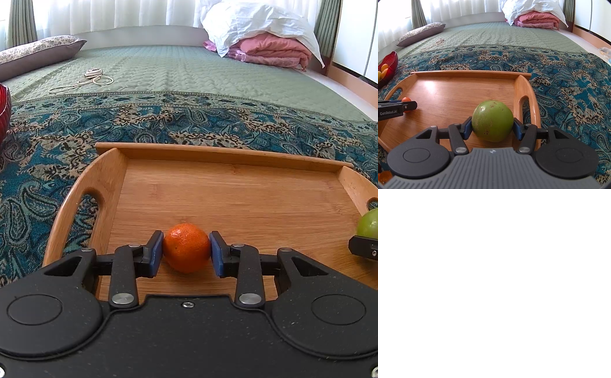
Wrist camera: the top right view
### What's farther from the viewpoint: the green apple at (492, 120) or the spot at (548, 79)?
spot at (548, 79)

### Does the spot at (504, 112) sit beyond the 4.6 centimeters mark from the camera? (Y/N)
Y

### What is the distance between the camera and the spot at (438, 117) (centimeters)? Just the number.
18.7

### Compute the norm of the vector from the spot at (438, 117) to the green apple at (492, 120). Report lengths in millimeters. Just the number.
134

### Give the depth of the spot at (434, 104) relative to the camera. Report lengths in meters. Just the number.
0.214

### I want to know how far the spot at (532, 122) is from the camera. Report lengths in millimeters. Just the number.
142

